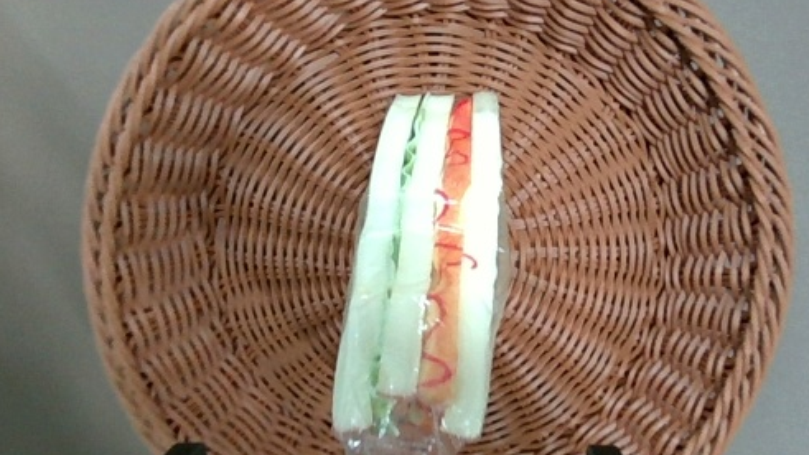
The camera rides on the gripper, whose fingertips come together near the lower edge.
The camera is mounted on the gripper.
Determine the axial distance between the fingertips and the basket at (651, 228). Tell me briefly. Around 15 centimeters forward.
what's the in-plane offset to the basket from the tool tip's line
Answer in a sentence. Move 11 centimeters right and 4 centimeters up to align with the basket.
